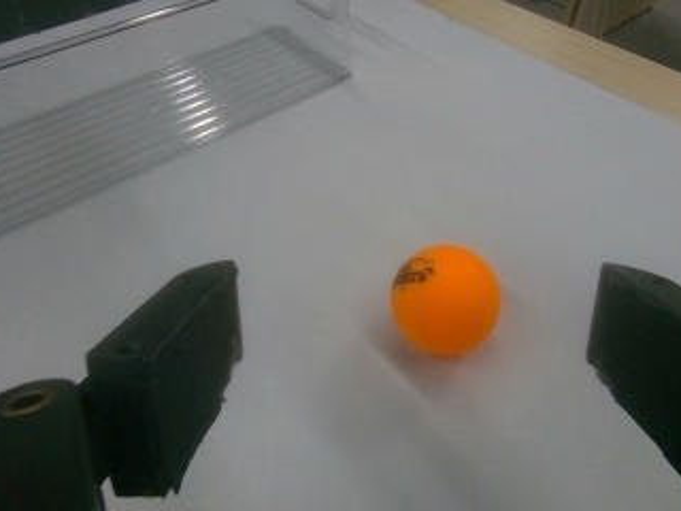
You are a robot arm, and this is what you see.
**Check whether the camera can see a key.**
no

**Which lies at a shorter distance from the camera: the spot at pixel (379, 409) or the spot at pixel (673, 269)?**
It's the spot at pixel (379, 409).

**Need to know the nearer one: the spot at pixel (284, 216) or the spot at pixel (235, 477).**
Should be the spot at pixel (235, 477).

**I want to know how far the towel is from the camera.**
No towel in view, so I can't say.

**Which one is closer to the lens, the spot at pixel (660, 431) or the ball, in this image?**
That's the spot at pixel (660, 431).

